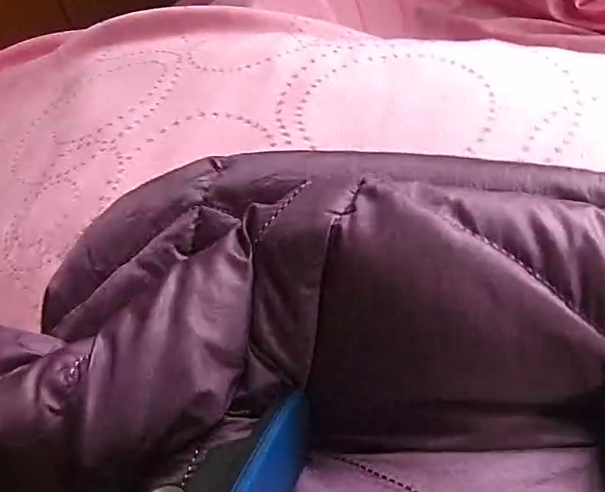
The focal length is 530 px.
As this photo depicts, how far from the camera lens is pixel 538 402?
95 mm

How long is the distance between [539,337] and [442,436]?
2.9 cm

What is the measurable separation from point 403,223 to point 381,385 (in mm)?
33

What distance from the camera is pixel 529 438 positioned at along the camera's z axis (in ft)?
0.313

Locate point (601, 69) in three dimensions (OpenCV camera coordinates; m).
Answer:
(0.130, -0.084, 0.198)

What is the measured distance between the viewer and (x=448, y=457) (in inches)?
3.86

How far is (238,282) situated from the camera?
11.2 cm

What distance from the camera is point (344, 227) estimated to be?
0.102 metres

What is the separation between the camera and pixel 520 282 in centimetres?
9.2

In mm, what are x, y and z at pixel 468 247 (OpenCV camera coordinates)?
(31, 0, 95)

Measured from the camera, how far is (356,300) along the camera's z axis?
4.03 inches

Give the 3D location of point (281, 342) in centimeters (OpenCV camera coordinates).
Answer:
(-0.5, 2.0, 11.0)

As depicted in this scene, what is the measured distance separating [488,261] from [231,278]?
0.176ft

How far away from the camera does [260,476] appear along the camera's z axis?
86 millimetres

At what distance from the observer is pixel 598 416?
95 mm

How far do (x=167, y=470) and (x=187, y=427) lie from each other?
1.2cm

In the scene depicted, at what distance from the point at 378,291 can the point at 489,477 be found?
0.043 meters

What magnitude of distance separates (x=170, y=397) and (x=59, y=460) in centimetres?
3.4
